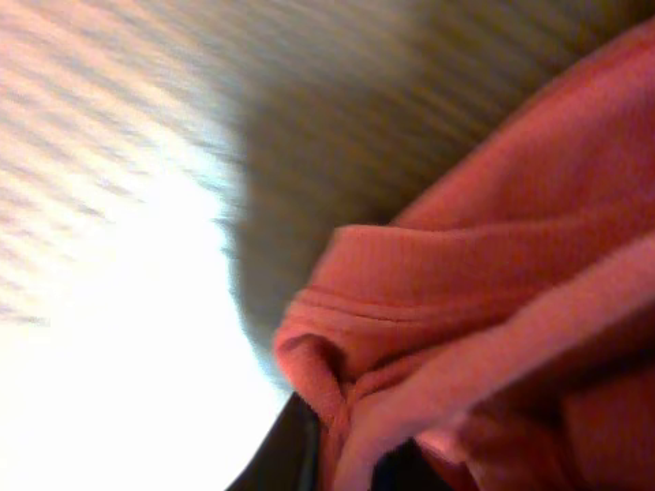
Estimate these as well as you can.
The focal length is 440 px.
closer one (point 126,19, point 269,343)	point 126,19
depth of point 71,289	3.9 inches
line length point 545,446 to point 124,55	4.4 inches
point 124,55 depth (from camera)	3.1 inches
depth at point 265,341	3.9 inches
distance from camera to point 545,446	3.6 inches
